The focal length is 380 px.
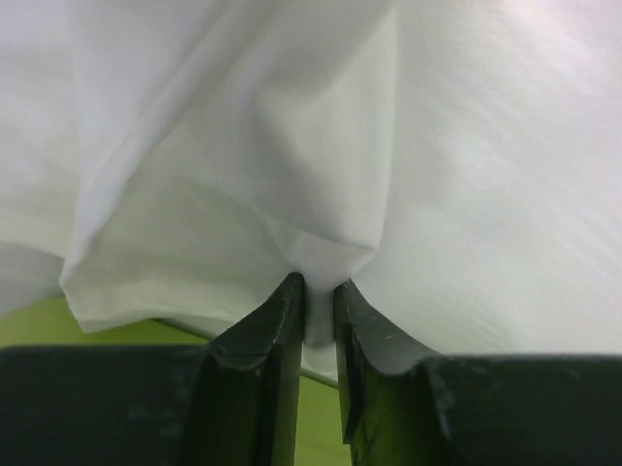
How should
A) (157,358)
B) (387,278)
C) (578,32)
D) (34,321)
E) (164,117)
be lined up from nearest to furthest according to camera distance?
(157,358) → (578,32) → (164,117) → (387,278) → (34,321)

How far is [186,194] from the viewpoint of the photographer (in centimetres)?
13.4

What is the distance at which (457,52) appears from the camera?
0.09 meters

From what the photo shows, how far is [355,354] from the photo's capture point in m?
0.07

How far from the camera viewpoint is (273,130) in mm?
112

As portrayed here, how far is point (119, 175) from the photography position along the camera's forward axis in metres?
0.13

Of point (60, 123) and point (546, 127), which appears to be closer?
point (546, 127)

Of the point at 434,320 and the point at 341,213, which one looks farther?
the point at 434,320

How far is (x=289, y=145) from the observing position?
114mm

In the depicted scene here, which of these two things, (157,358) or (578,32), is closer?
(157,358)

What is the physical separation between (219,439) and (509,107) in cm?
9.8

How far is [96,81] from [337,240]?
3.50 inches

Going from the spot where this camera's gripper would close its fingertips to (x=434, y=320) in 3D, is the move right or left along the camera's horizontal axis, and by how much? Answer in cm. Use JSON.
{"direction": "right", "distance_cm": 4.8}

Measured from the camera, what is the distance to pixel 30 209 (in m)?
0.15

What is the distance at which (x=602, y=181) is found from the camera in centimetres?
10.5

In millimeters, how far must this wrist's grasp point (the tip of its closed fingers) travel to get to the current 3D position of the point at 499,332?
78

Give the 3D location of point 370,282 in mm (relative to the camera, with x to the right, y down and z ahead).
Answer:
(21, 19, 148)

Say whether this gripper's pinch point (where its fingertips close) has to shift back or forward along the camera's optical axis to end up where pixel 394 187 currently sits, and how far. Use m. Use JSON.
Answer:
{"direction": "back", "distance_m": 0.032}

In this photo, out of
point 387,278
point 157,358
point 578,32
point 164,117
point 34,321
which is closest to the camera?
point 157,358

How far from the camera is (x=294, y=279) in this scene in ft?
0.44

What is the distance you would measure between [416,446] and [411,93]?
85mm

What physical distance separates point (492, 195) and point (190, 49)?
0.10 meters

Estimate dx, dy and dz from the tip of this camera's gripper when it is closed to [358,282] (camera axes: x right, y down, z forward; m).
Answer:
(0.016, 0.000, 0.000)

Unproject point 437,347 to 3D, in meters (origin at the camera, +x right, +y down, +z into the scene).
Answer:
(0.054, 0.051, 0.169)

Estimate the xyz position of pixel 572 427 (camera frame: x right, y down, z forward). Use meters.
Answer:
(0.020, 0.015, 0.029)

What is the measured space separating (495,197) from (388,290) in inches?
2.17
